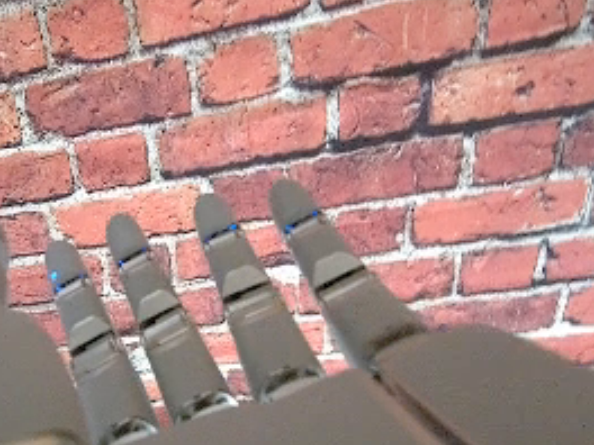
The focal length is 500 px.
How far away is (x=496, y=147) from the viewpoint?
2.181ft

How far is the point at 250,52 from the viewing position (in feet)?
1.85

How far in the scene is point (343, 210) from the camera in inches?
25.84

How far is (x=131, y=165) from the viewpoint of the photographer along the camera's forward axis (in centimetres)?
57.7

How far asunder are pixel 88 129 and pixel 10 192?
12.7 centimetres

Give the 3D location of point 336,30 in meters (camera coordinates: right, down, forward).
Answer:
(0.031, -0.180, 0.578)

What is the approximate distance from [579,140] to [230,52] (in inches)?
15.39

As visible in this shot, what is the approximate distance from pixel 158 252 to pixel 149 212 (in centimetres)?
5.3

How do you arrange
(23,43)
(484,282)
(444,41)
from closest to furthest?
(23,43), (444,41), (484,282)

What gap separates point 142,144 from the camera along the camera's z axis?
22.48 inches

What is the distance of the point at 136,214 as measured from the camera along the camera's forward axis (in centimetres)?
59.9

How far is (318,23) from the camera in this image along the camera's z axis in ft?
1.87

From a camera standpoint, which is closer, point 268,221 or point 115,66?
point 115,66

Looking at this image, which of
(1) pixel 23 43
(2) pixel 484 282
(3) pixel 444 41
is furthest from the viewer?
(2) pixel 484 282

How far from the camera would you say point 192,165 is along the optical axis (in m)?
0.59

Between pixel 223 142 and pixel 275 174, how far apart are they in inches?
2.81

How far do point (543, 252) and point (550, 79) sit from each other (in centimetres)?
19.5

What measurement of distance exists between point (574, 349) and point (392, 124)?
15.84 inches

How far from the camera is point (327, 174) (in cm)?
63.5

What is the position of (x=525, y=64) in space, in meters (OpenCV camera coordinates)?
(0.216, -0.145, 0.635)

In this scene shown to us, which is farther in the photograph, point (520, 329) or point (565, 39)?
point (520, 329)

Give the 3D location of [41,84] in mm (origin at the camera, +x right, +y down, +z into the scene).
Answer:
(-281, -147, 523)

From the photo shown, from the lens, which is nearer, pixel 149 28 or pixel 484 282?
pixel 149 28
